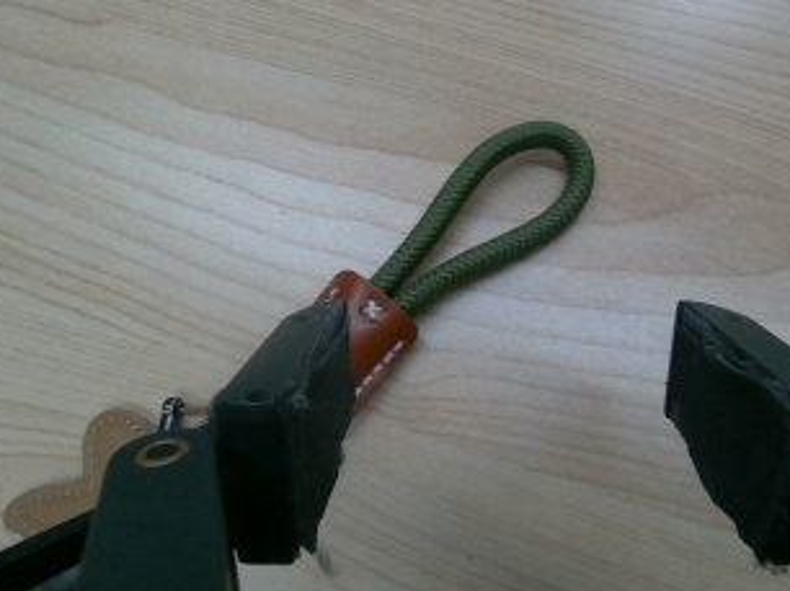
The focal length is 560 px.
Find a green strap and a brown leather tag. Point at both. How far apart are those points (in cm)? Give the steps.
Green strap: pixel (484, 259), depth ≈ 14.1 cm
Brown leather tag: pixel (58, 499), depth ≈ 13.7 cm
Offset across the image ≈ 12.0 cm
Depth offset = 14.1 - 13.7 = 0.4 cm
Straight-line distance = √(offset across the image² + depth offset²) = √(12.0² + 0.4²) = 12.0 cm
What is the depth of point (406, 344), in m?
0.137
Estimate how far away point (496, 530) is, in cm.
13.3
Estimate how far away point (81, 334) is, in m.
0.147
